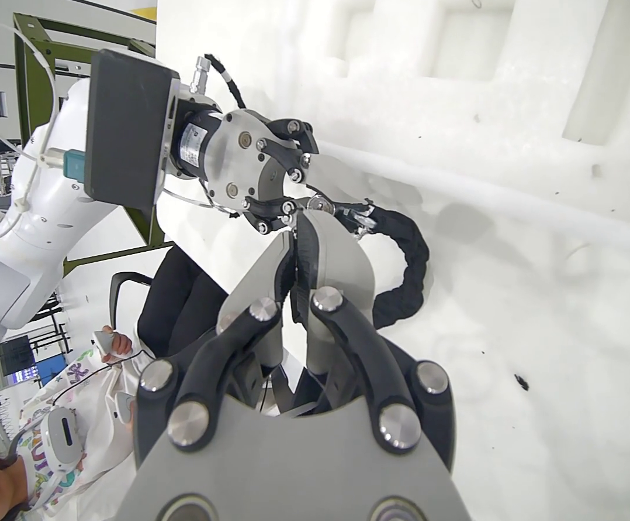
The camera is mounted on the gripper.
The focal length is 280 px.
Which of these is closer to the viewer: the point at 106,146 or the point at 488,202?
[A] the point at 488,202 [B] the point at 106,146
B

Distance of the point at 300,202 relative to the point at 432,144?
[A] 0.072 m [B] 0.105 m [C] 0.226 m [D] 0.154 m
B

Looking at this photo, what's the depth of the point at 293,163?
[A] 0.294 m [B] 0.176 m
B

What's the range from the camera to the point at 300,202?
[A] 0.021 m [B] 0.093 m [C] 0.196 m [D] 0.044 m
C

